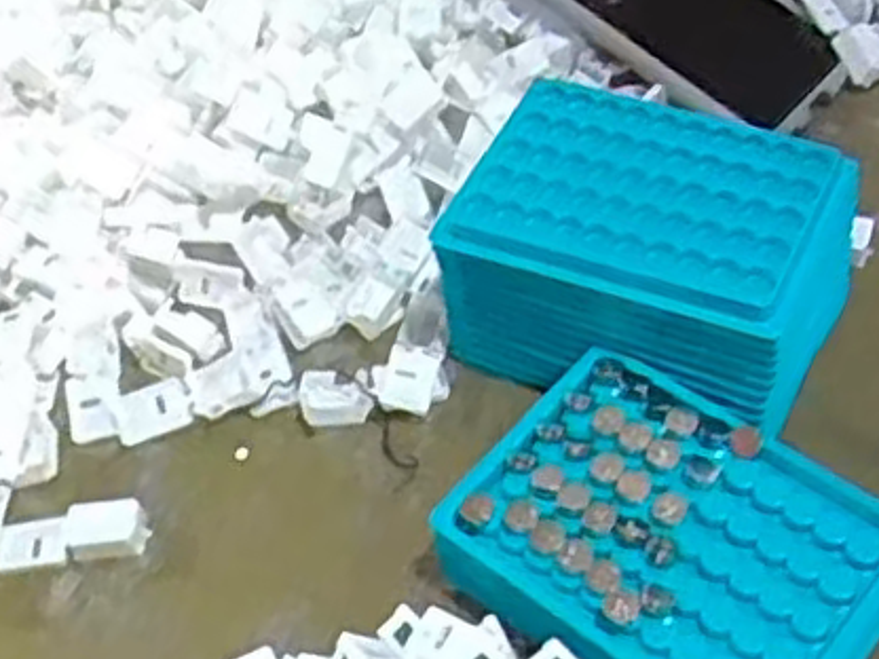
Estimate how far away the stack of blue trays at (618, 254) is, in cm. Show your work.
Endpoints: (444, 208), (843, 309)
True size ≈ 15.3 cm
Apparent size = sqrt((843 - 444)^2 + (309 - 208)^2) = 412 px
Focal length ≈ 1230 px
Depth = focal length * true size / apparent size = 1230 * 15.3 / 412 = 45.7 cm
